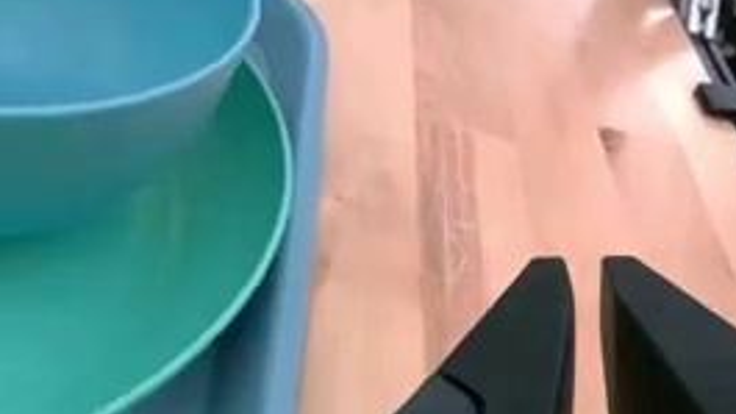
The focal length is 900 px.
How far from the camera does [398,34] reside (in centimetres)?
46.7

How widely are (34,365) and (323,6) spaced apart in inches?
10.47

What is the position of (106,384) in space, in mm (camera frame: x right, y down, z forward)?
(-66, 45, 250)

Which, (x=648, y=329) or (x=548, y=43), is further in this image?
(x=548, y=43)

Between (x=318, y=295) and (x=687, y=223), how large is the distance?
18.9 centimetres

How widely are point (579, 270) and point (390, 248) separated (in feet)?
0.262

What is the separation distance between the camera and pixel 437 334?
31.5 centimetres

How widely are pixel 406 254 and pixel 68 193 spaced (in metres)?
0.135

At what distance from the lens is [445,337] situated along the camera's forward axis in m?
0.315

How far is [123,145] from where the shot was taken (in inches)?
9.53

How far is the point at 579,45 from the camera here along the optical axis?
0.513m

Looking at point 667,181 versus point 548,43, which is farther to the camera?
point 548,43

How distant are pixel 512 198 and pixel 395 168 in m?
0.052

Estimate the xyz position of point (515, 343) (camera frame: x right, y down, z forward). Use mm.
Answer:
(13, 12, 80)

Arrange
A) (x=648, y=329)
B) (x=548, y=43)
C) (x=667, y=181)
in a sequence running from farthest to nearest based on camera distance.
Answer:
(x=548, y=43) → (x=667, y=181) → (x=648, y=329)

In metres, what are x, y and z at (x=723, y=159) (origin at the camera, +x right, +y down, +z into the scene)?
(0.190, -0.025, 0.459)

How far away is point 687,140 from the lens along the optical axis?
46.4 centimetres

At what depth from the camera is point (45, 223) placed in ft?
0.842

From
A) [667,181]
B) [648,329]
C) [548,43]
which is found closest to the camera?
[648,329]

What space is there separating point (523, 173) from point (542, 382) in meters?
0.336

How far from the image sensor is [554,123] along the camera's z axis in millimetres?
440

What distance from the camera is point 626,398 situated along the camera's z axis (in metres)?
0.090
